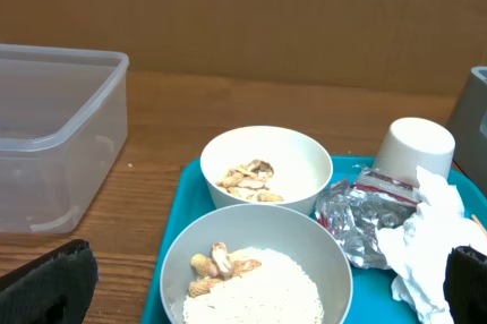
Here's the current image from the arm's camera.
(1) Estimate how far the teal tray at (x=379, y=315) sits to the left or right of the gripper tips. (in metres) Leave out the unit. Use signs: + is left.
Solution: -0.078
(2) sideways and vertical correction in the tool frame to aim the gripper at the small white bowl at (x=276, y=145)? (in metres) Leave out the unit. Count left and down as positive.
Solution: [-0.006, 0.113]
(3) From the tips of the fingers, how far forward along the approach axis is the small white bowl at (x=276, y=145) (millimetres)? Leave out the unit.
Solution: 270
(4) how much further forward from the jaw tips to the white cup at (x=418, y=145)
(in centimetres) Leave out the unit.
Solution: 20.4
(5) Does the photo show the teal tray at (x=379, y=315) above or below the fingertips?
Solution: below
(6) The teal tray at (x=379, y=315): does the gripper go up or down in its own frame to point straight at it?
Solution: down
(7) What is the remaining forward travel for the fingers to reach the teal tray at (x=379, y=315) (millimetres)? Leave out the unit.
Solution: 105
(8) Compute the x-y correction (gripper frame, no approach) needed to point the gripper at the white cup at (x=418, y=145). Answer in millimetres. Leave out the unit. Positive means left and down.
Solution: [-125, 77]
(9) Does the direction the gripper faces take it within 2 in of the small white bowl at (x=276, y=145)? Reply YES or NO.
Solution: NO
